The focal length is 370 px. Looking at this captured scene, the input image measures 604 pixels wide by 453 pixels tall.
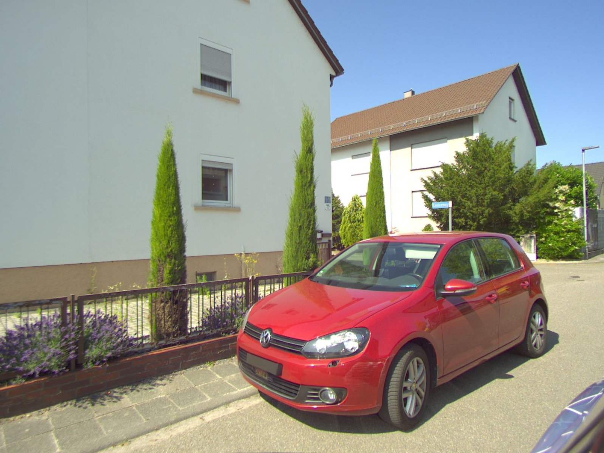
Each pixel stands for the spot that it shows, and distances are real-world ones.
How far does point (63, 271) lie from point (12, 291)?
826 mm

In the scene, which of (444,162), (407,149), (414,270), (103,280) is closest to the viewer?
(414,270)

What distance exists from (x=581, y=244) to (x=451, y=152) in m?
7.41

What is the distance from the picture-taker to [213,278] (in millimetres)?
9150

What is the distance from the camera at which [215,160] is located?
355 inches

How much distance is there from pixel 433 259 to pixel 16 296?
6.78 metres

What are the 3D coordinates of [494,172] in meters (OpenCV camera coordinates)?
(8.19, -2.23, 16.62)

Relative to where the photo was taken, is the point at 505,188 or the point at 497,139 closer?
the point at 505,188

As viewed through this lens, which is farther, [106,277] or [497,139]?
[497,139]

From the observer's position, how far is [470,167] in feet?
59.7

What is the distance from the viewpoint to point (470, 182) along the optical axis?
60.3 feet

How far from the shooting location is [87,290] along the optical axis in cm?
701

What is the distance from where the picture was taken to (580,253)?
1733cm

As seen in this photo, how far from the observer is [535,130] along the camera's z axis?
87.0 ft

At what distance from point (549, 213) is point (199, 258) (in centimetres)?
1567

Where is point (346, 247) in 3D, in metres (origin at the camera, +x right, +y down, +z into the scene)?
(0.55, 0.24, 4.71)

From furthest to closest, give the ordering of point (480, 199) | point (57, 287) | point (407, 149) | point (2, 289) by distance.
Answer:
point (407, 149) → point (480, 199) → point (57, 287) → point (2, 289)

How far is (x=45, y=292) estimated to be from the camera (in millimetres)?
6523

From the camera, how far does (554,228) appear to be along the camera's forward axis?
1715 cm

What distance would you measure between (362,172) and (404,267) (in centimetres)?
2047

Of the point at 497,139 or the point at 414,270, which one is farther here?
the point at 497,139

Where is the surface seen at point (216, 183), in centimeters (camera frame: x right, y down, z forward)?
(-235, -112, 1009)

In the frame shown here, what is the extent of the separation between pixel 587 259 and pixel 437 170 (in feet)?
23.5
